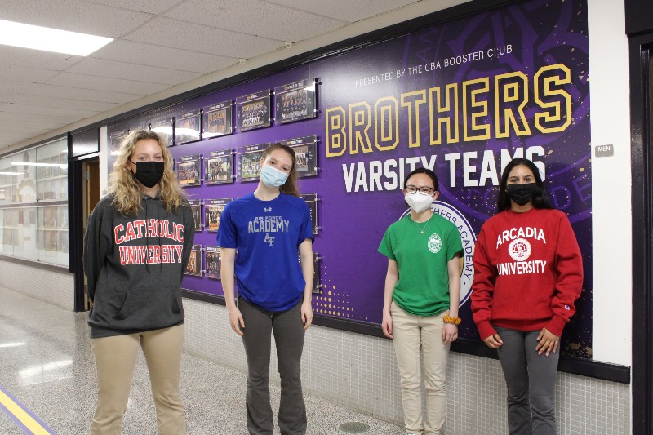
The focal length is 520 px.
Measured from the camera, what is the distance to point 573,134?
246 cm

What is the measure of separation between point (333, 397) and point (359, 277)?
2.88 ft

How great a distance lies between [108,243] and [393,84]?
196 centimetres

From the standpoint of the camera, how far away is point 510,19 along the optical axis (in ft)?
8.75

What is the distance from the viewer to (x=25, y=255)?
9.12 metres

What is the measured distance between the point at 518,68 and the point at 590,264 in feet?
3.38

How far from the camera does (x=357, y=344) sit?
11.4 feet

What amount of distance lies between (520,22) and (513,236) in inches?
43.7

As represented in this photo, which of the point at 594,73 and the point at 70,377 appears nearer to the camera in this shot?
the point at 594,73

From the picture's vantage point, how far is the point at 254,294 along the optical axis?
2.57 m

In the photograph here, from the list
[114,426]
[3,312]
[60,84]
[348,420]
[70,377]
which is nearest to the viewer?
[114,426]

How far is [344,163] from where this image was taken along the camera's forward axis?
11.6 ft

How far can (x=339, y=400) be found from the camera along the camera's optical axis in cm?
357

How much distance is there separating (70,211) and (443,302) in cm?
642

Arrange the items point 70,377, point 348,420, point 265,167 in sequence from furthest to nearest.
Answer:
1. point 70,377
2. point 348,420
3. point 265,167

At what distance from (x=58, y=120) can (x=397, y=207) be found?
5772 millimetres

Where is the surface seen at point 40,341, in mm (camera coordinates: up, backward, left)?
(-1316, -5535, 3034)

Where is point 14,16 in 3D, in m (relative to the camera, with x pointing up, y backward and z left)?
(1.28, -3.33, 1.99)

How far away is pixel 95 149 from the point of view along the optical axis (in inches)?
264

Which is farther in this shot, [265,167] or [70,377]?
[70,377]

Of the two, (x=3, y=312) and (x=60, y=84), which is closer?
(x=60, y=84)

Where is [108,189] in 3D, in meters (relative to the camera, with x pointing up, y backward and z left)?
(0.12, -2.20, 0.92)

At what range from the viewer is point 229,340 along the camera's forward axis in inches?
178
